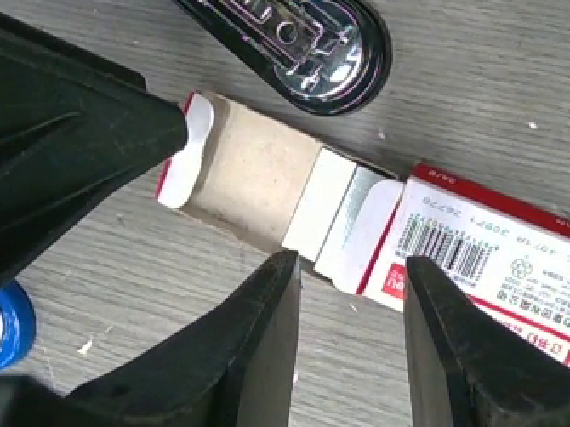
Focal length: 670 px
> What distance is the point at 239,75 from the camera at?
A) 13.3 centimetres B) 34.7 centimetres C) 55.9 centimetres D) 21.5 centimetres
D
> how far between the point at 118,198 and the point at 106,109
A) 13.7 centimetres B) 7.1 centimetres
B
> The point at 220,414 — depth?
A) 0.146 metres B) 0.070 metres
B
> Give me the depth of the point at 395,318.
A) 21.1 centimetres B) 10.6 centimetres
A
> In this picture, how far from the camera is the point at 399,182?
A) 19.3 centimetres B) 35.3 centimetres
A
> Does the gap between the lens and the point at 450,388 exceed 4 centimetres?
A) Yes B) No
A
